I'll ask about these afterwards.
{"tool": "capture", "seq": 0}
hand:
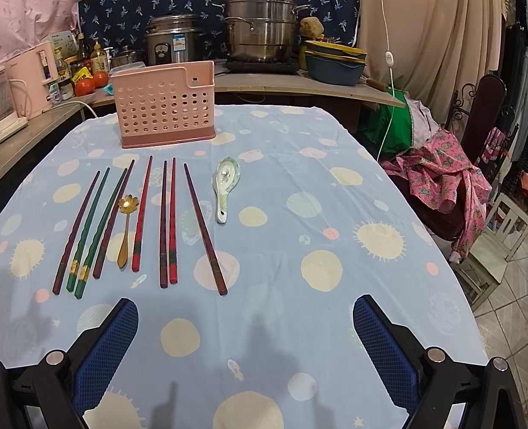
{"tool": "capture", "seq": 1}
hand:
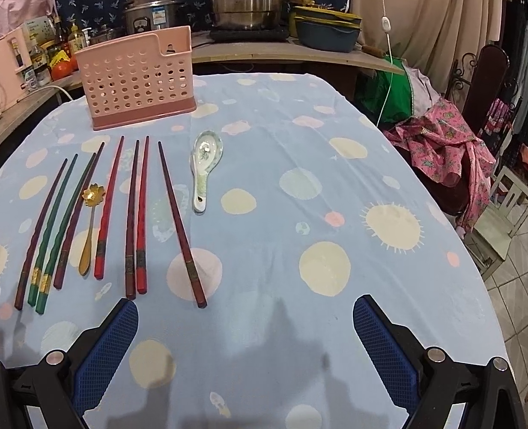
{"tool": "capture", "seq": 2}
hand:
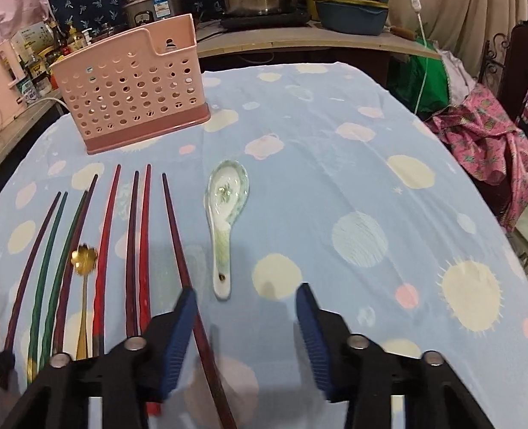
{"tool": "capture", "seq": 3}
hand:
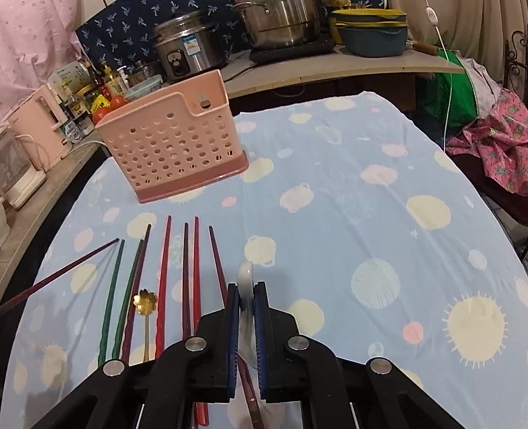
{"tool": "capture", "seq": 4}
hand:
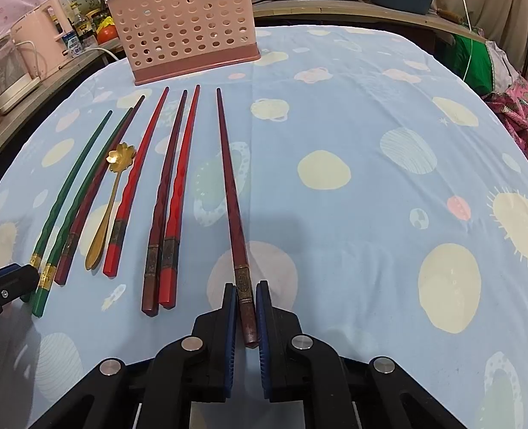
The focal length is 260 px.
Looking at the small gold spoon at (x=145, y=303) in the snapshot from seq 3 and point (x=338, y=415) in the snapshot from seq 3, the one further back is the small gold spoon at (x=145, y=303) in the snapshot from seq 3.
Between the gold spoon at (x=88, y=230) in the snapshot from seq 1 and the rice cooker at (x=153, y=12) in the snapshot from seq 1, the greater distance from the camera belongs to the rice cooker.
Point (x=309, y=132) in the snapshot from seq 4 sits 19.3 centimetres from the camera.
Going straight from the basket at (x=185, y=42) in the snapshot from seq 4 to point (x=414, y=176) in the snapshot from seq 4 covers 31.2 centimetres.
